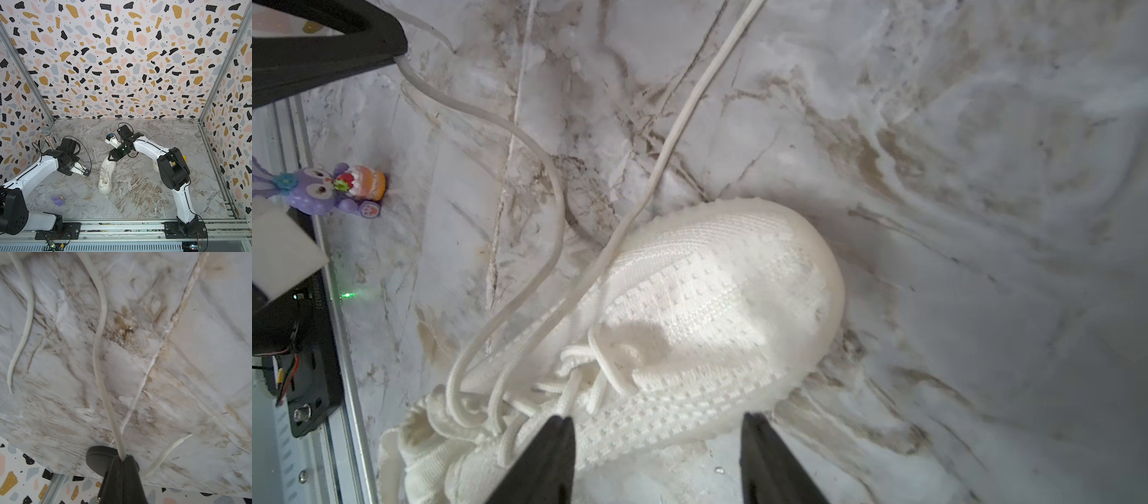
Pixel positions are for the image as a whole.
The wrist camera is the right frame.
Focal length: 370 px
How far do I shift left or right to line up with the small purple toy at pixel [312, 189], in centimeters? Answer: left 26.8 cm
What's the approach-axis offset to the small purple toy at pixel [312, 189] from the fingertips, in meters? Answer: roughly 0.198 m
